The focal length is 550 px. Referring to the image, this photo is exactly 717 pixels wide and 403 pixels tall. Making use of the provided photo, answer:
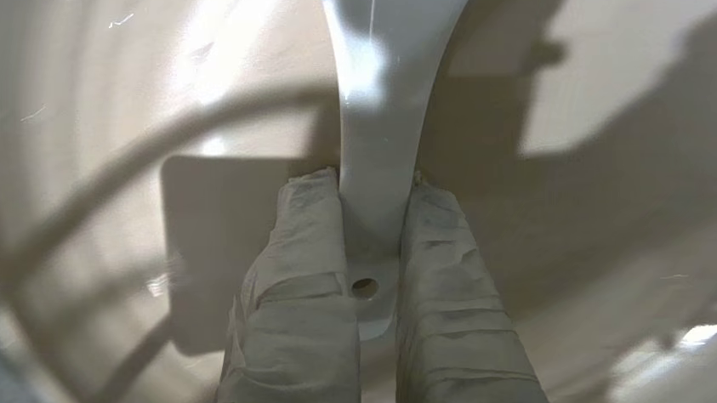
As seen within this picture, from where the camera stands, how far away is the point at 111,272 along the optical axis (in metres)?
0.132

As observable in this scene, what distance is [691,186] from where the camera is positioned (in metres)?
0.146

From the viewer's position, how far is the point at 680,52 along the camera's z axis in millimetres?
133

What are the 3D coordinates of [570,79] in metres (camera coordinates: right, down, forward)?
(0.049, -0.028, 0.133)

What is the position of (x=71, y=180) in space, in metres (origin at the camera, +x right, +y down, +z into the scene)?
(-0.068, -0.005, 0.125)

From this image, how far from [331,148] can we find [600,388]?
103mm

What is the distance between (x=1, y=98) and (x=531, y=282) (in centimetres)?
13.7

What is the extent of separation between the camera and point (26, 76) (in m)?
0.115

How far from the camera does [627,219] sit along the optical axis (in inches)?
5.81

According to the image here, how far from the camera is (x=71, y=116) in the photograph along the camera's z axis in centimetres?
12.1

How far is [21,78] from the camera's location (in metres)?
0.115

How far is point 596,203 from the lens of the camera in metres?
0.145

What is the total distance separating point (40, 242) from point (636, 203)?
0.148 metres

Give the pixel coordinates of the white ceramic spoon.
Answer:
(377,89)

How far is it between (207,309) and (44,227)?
4.4 cm

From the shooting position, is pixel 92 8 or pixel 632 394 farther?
pixel 632 394
